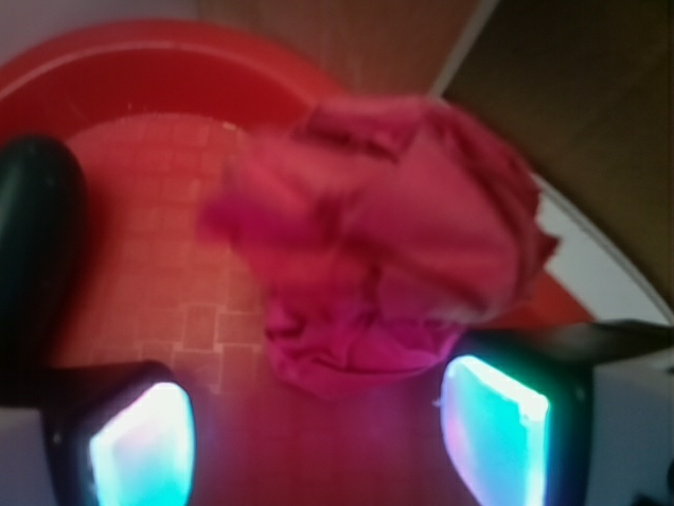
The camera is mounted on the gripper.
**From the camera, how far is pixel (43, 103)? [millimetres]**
77 mm

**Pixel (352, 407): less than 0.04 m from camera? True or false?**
false

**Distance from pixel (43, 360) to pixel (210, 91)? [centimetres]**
7.5 cm

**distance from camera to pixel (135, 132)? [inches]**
3.5 in

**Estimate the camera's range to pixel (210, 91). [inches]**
3.6 in

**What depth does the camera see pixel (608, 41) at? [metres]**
0.075 m

